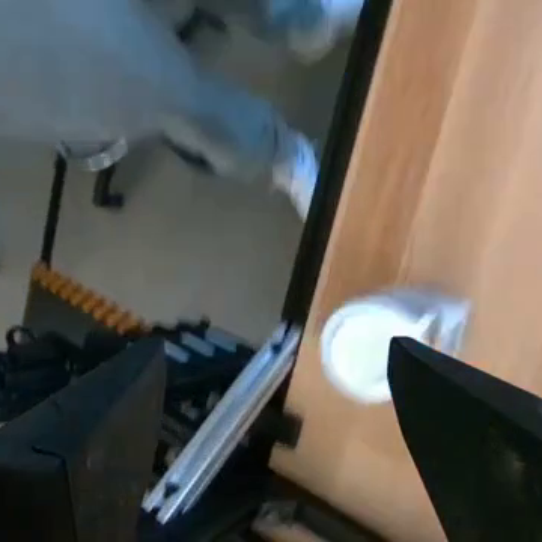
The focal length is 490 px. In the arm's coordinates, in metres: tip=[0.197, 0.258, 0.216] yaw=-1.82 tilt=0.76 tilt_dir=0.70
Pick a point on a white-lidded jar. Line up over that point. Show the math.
White-lidded jar: at (375, 344)
Spot straight below the gripper: (485, 321)
Gap right in the image ≈ -0.023 m
Gap up in the image ≈ -0.007 m
Image right, in the arm's axes = (cos(yaw), sin(yaw)) = (cos(-1.82), sin(-1.82)) = (-0.247, -0.969)
Image up, in the arm's axes = (-sin(yaw), cos(yaw)) = (0.969, -0.247)
Move = gap right · image right + gap up · image up = -0.023 · (-0.247, -0.969) + (-0.007) · (0.969, -0.247) = (-0.001, 0.024) m
New position = tip + move = (0.197, 0.258) + (-0.001, 0.024) = (0.196, 0.282) m
Length of the move = √((-0.001)² + 0.024²) = 0.024 m
Lined up to begin with (within 0.02 m)? 0.024 ≥ 0.02, so no
